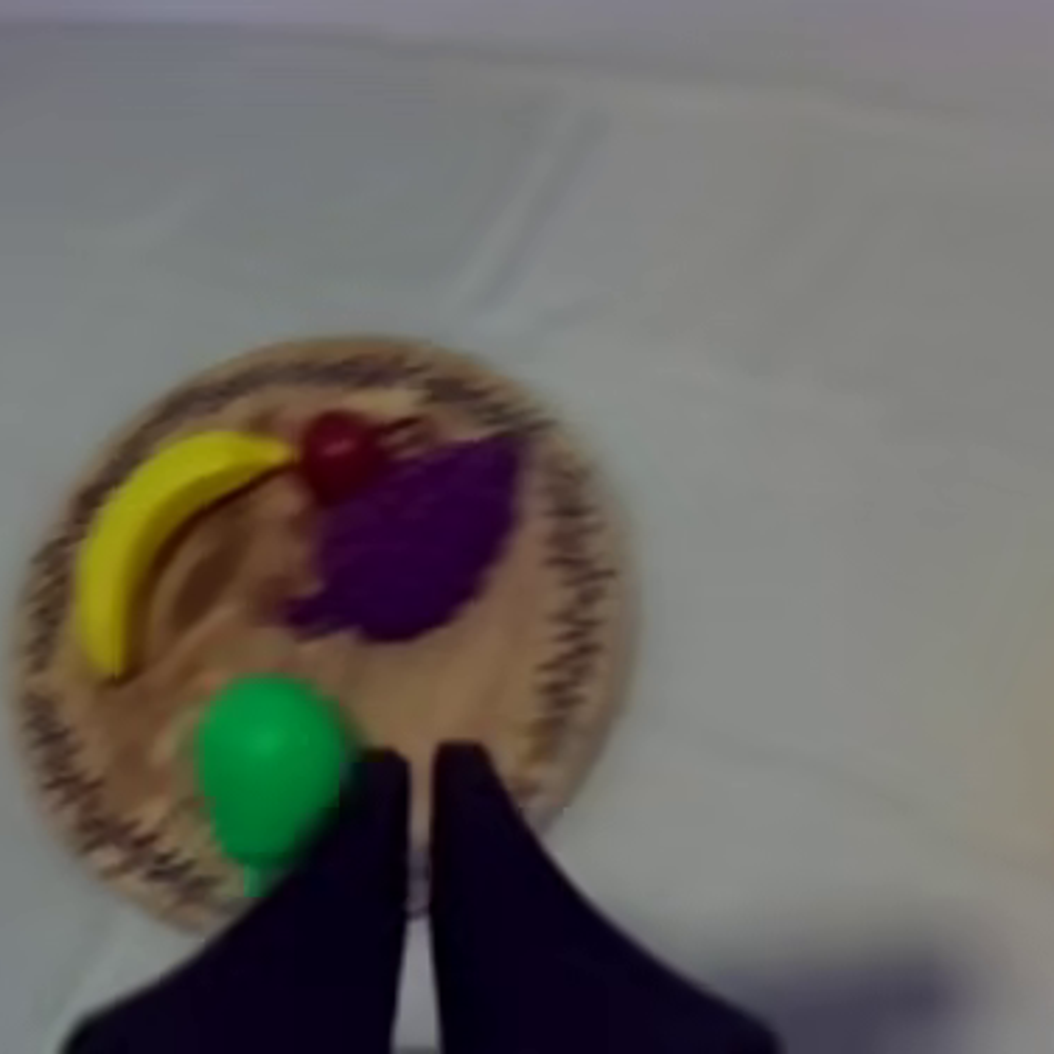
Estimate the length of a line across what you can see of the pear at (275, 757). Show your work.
Physical size ≈ 7.2 cm
Opposite edges: (208, 825), (333, 700)
Size in the image = √((333 − 208)² + (825 − 700)²) = 177 px
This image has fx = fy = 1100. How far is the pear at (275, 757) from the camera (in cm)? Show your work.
Distance from the camera = focal length × physical size ÷ size in the image = 1100 × 7.2 ÷ 177 = 44.7 cm
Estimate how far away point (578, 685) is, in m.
0.442
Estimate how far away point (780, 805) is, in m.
0.413
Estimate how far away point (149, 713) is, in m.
0.486
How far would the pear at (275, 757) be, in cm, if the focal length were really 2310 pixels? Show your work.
Distance from the camera = focal length × physical size ÷ size in the image = 2310 × 7.2 ÷ 177 = 94.0 cm
